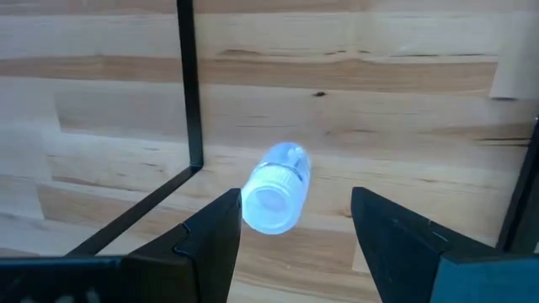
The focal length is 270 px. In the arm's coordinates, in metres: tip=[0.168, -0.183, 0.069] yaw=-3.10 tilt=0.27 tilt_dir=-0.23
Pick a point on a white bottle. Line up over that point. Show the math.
White bottle: pixel (276, 188)
Spot straight below the gripper: (322, 145)
Gap right in the image: about -0.014 m
Gap up in the image: about -0.005 m
Image right, in the arm's axes = (cos(yaw), sin(yaw)) = (cos(-3.10), sin(-3.10)) = (-0.999, -0.042)
Image up, in the arm's axes = (-sin(yaw), cos(yaw)) = (0.042, -0.999)
Move = gap right * image right + gap up * image up = -0.014 * (-0.999, -0.042) + (-0.005) * (0.042, -0.999) = (0.014, 0.006) m
Goal = tip + move = (0.168, -0.183) + (0.014, 0.006) = (0.182, -0.177) m
Distance to move = sqrt(0.014^2 + 0.006^2) = 0.015 m
Already lined up (within 0.02 m)? 0.015 < 0.02, so yes
